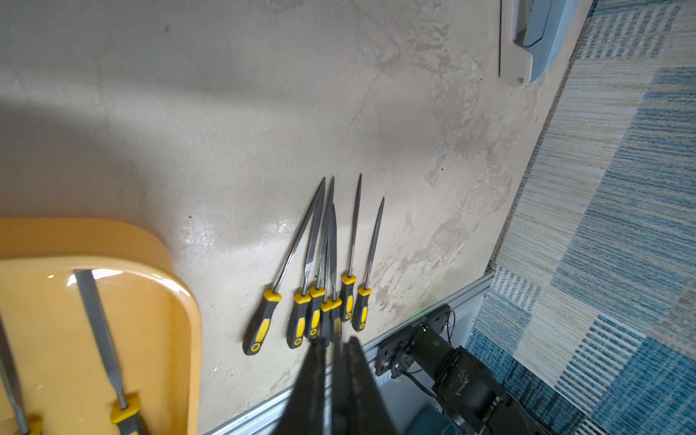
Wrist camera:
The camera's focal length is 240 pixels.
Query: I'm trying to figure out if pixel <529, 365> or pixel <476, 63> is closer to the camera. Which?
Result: pixel <476, 63>
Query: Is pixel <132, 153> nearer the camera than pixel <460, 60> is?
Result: yep
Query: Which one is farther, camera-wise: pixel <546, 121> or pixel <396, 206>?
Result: pixel <546, 121>
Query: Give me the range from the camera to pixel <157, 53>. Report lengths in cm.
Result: 13.5cm
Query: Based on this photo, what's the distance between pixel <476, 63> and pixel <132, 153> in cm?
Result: 35.6cm
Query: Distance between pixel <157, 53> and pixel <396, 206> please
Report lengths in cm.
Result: 25.4cm
